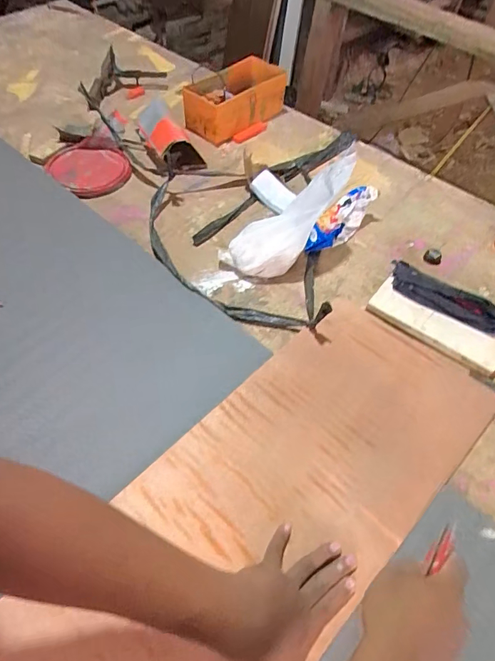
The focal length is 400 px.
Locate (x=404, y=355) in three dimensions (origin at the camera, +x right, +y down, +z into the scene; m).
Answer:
(0.239, 0.045, 0.645)

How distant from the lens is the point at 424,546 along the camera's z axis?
45.8 centimetres

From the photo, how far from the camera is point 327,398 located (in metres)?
0.584

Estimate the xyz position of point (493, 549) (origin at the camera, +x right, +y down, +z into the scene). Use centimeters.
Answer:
(29.3, 26.4, 46.8)

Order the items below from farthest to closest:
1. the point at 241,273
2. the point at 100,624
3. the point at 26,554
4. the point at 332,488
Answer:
the point at 241,273 → the point at 332,488 → the point at 100,624 → the point at 26,554

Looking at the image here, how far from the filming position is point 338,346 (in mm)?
646

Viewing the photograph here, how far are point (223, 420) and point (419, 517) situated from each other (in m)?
0.275

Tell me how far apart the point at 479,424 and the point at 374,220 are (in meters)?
0.456

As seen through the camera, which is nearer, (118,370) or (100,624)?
(100,624)

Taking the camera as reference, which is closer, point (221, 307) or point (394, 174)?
point (221, 307)

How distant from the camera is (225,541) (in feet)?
1.461

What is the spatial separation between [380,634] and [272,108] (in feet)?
3.592

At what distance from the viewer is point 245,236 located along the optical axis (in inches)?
28.42

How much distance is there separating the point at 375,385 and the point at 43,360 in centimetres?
51.5

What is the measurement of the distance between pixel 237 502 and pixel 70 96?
1122 mm

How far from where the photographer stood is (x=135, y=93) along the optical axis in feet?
3.909

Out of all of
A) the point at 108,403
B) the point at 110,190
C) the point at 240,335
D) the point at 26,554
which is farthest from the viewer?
the point at 110,190

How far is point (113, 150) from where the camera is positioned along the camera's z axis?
97.7cm

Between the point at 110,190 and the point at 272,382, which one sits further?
the point at 110,190

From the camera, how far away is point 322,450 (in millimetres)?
532

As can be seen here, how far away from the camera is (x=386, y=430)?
1.822ft

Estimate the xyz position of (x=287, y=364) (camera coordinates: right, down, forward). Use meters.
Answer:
(0.058, 0.057, 0.616)

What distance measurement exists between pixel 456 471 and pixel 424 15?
1.813 metres
